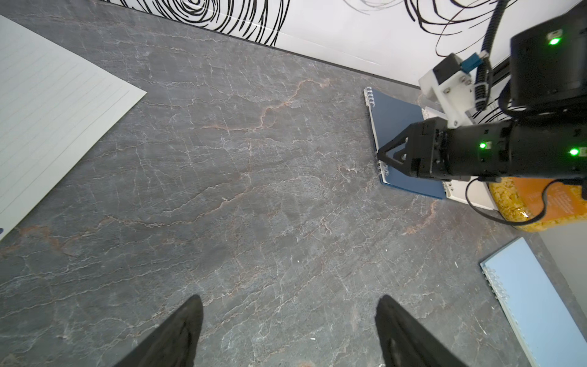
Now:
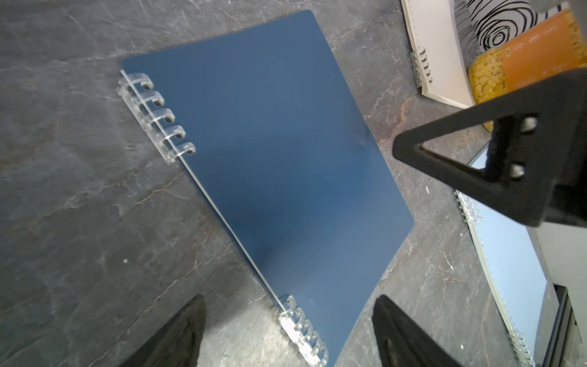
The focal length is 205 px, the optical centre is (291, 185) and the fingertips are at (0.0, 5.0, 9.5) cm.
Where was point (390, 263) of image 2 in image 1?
[427, 308]
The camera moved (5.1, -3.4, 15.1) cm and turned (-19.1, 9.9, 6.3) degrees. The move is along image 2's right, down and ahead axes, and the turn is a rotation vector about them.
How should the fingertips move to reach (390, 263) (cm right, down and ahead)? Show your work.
Match in image 1: (427, 308)
Lens distortion: small, but non-square pixels can throw off triangulation
Depth: about 18.9 cm
Right of the camera: about 9.2 cm
Down from the camera: about 6.7 cm
Offset = (right, down, depth) - fingertips = (9.2, 6.7, 18.9) - (0.0, 5.0, 9.5) = (9.2, 1.7, 9.4) cm
Between the fingers? no
